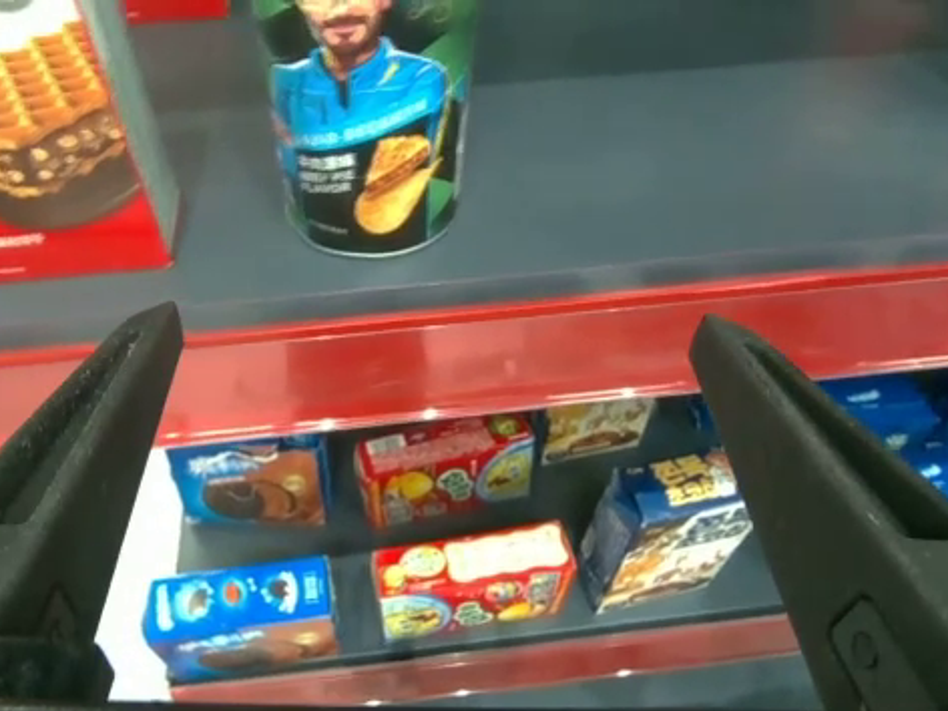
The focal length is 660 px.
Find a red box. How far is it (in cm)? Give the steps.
Pixel: (456, 583)
Opposite edges: (379, 597), (573, 564)
Size in the image = √((573 − 379)² + (597 − 564)²) = 197 px
Real size ≈ 14.0 cm
Distance = focal length × real size / size in the image = 660 × 14.0 / 197 = 46.9 cm
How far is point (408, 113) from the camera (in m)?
0.191
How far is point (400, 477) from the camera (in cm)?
52.8
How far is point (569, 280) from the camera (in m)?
0.218
